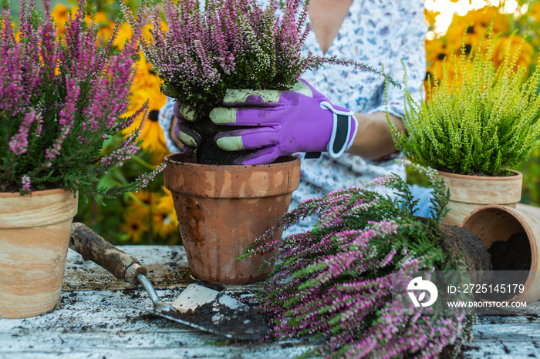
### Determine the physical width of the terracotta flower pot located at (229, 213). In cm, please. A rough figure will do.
That'd be about 16 cm.

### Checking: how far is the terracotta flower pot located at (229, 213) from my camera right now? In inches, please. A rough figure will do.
Approximately 24 in.

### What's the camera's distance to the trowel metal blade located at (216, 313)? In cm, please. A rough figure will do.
52 cm.

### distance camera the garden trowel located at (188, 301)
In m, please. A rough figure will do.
Somewhere near 0.54 m.

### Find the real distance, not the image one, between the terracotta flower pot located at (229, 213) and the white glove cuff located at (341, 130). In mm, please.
roughly 214 mm

